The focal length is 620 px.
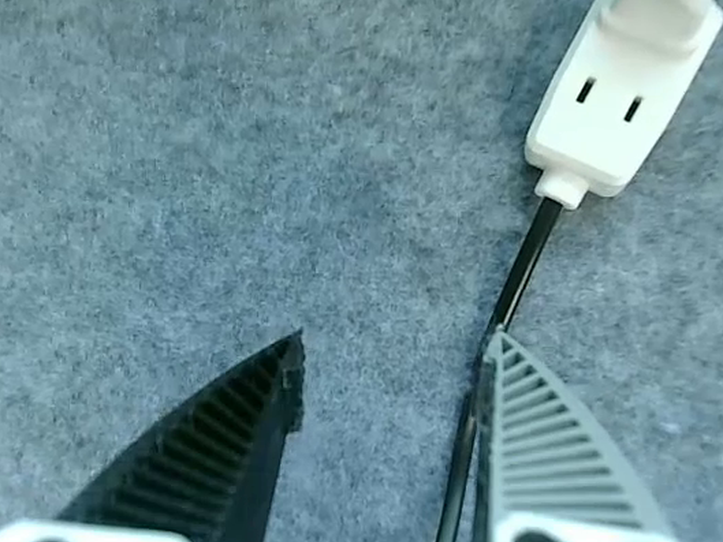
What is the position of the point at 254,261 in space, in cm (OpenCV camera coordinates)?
(-3.8, -0.3, 21.7)

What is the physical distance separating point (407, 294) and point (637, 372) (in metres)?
0.071

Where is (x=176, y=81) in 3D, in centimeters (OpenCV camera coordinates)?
(-7.0, -7.3, 23.4)

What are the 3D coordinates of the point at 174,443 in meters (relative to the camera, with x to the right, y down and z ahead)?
(-0.030, 0.027, 0.097)

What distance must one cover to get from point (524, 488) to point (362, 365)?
11.6cm

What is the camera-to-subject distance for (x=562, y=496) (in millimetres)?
86

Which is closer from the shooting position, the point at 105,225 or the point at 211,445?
the point at 211,445

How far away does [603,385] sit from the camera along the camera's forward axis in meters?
0.184

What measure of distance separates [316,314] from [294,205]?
0.040 m

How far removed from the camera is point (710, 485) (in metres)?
0.173

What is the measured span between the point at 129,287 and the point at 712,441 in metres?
0.194

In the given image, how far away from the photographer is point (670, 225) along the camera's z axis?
18.6 cm

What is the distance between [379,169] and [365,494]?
0.106 metres

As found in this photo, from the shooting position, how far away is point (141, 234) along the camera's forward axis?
0.748ft

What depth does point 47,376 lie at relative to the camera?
0.224 meters

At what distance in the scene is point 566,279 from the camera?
0.626 feet

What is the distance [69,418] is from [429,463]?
130 mm

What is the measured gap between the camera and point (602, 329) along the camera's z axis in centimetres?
18.6

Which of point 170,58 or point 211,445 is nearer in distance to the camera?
point 211,445

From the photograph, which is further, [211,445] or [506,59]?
[506,59]

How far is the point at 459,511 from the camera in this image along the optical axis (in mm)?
183
